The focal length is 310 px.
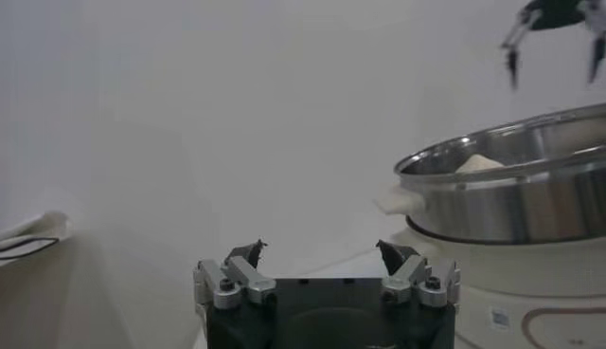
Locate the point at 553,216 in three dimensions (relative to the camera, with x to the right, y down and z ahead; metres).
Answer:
(0.211, 0.035, 0.261)

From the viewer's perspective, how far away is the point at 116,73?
58.8 cm

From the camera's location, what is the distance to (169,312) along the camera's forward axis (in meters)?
0.67

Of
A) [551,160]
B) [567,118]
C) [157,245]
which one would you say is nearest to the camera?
[551,160]

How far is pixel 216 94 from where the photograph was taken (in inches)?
24.35

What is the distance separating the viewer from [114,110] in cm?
59.6

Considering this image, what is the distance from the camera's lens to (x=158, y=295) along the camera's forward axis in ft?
2.17

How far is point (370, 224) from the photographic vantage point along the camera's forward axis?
2.312 ft

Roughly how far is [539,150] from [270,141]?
46.0cm

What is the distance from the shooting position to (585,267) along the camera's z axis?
0.26m

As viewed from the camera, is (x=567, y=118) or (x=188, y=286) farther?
(x=188, y=286)

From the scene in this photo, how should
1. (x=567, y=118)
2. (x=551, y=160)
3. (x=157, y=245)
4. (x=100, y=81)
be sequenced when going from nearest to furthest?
(x=551, y=160)
(x=567, y=118)
(x=100, y=81)
(x=157, y=245)

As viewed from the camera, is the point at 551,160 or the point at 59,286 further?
the point at 59,286

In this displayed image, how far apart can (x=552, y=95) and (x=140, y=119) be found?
0.90m

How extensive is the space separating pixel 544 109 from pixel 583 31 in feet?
0.61

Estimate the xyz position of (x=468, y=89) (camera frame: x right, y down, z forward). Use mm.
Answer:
(364, -191, 687)

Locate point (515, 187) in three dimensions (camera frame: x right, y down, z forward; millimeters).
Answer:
(184, 10, 270)

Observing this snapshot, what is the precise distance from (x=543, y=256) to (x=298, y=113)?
1.576ft

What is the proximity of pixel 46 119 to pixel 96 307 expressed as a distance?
15.37 inches

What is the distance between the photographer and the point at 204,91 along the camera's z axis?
0.61 meters

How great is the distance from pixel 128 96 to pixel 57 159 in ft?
0.60

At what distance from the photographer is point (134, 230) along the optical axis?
0.64 metres

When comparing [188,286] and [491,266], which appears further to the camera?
[188,286]
